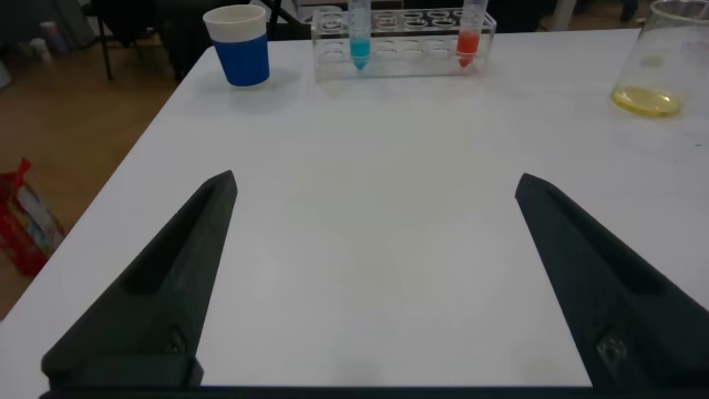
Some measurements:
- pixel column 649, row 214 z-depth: 300 mm.
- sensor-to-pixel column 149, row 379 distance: 77 mm.
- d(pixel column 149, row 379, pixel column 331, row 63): 502 mm.
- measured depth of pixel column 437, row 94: 463 mm.
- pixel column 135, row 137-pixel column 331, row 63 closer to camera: Pixel column 331, row 63.
